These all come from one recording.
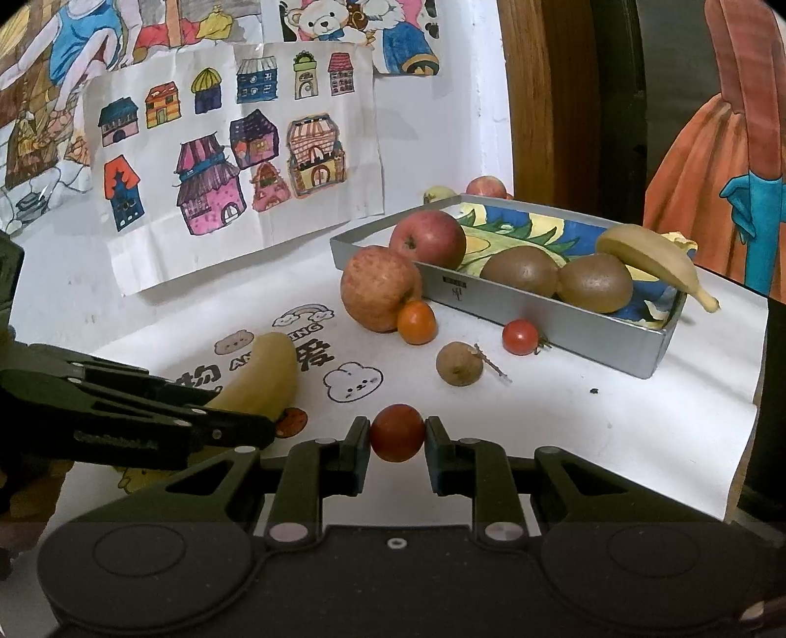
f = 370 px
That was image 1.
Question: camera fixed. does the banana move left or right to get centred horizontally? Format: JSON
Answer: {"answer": "left"}

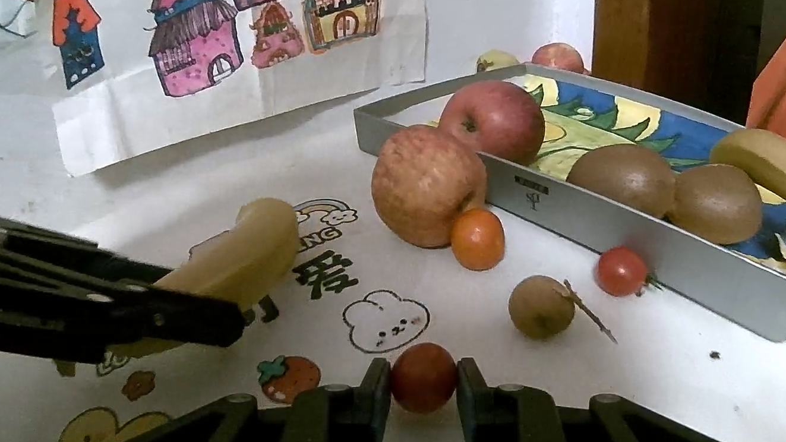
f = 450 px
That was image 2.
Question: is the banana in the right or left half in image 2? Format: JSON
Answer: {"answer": "left"}

